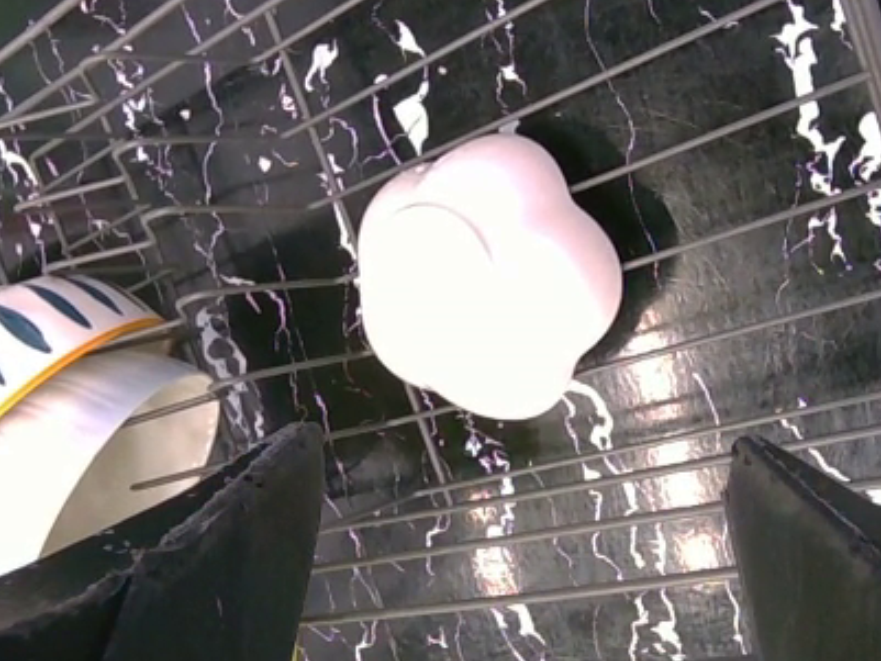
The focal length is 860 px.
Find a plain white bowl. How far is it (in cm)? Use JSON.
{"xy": [486, 271], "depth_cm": 26.2}
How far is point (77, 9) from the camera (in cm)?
39.6
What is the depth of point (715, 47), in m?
0.276
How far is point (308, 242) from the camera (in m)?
0.371
